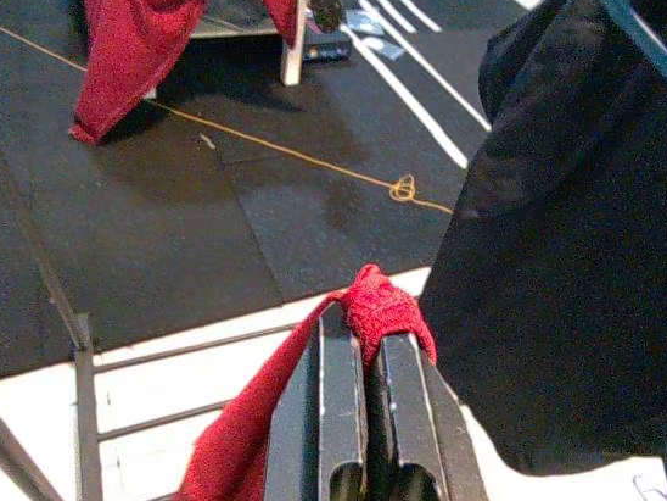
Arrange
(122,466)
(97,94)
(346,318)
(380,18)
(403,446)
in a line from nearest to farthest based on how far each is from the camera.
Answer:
(403,446), (346,318), (122,466), (97,94), (380,18)

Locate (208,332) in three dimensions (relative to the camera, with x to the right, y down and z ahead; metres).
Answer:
(-0.240, 0.157, 0.942)

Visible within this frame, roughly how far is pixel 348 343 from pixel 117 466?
0.846 m

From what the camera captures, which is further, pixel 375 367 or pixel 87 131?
pixel 87 131

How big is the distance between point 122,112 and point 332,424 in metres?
1.259

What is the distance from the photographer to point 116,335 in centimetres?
89.9

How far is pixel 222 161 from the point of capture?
1.235 metres

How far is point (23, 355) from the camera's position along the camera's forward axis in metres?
0.844

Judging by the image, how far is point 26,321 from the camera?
0.879 metres

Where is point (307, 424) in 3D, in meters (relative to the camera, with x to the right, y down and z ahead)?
(-0.004, 0.027, 0.076)

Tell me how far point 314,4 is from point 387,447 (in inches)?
46.57

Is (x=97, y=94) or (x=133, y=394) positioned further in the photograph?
(x=97, y=94)

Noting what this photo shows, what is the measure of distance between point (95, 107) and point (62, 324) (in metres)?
0.545

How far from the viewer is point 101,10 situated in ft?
3.522

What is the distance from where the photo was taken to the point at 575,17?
372 mm

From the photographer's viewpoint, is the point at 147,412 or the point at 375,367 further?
the point at 147,412

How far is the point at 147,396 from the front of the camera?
854mm

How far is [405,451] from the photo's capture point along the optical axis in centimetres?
6.8

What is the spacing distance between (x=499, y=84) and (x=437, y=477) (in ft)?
1.547

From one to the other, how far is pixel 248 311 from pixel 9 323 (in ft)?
1.406

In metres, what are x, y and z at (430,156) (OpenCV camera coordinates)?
(0.273, -0.266, 1.403)

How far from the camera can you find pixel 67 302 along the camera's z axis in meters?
0.672

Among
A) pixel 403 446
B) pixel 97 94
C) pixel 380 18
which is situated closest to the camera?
pixel 403 446
